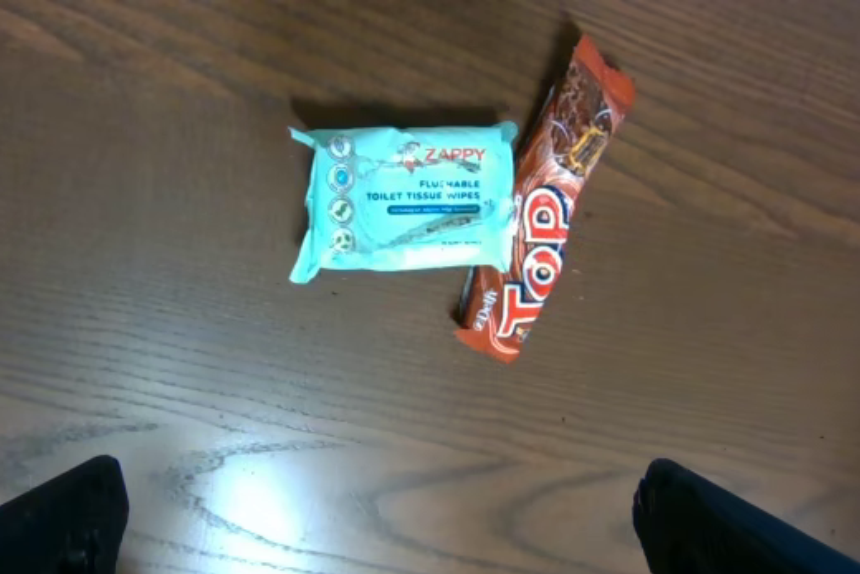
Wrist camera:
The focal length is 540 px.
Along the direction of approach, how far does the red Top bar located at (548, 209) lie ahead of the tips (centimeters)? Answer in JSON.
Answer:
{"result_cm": 21.7}
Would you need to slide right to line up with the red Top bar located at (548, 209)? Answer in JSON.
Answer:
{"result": true}
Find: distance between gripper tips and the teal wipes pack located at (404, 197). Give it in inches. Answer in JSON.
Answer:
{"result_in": 7.8}
